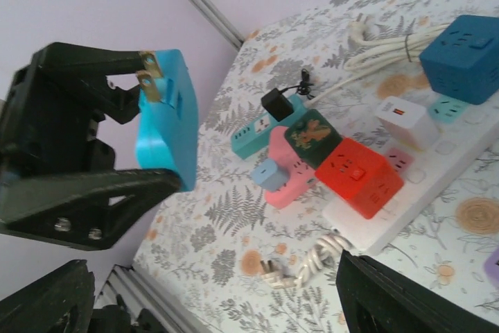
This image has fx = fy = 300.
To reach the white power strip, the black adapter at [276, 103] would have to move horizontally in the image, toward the right.
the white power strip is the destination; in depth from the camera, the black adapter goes closer
